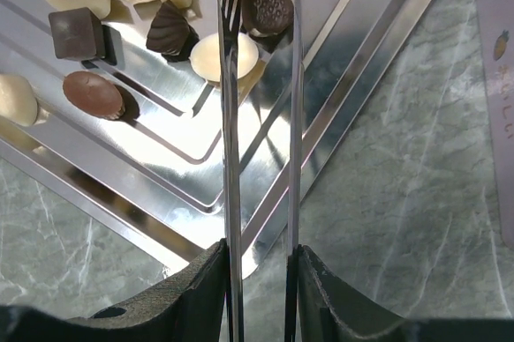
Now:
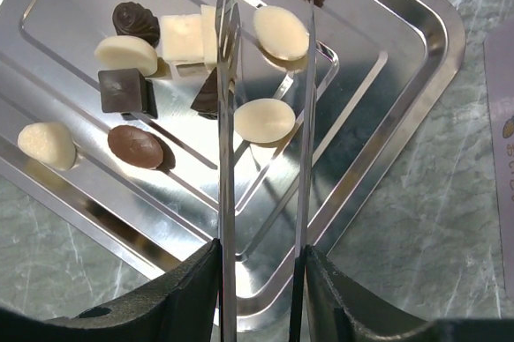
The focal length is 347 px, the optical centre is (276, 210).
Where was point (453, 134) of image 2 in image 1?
[438, 62]
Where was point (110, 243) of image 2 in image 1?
[79, 200]
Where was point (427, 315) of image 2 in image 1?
[414, 265]
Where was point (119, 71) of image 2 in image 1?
[69, 12]
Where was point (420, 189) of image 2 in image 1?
[403, 127]
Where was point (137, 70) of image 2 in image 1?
[88, 10]
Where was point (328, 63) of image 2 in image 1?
out of view
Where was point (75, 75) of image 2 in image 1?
[30, 23]
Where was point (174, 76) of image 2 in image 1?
[135, 19]
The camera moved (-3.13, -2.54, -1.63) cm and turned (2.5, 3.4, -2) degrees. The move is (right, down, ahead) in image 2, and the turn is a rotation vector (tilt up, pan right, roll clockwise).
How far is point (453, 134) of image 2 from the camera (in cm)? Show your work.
Same point in image 1: (438, 62)
Lens distortion: small
Corrected for the turn = (438, 62) rotated by (-2.5, -3.4, 2) degrees = (416, 88)
Parallax in y = 88 - 134 = -46 px
Pixels from centre = 88 - 210 = -122 px
Depth = (focal length * move down - pixels from centre * move ahead) / parallax = (347 * (-2.54) - (-122) * (-1.63)) / (-46) = (-881.38 - 198.86) / (-46) = -1080.24 / (-46) = 23.5 cm
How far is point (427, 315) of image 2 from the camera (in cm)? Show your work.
Same point in image 1: (414, 265)
Lens distortion: small
Corrected for the turn = (414, 265) rotated by (-2.5, -3.4, 2) degrees = (389, 284)
Parallax in x = 389 - 427 = -38 px
Pixels from centre = 389 - 276 = 113 px
Depth = (focal length * move right - pixels from centre * move ahead) / parallax = (347 * (-3.13) - 113 * (-1.63)) / (-38) = (-1086.11 - (-184.19)) / (-38) = -901.92 / (-38) = 23.7 cm
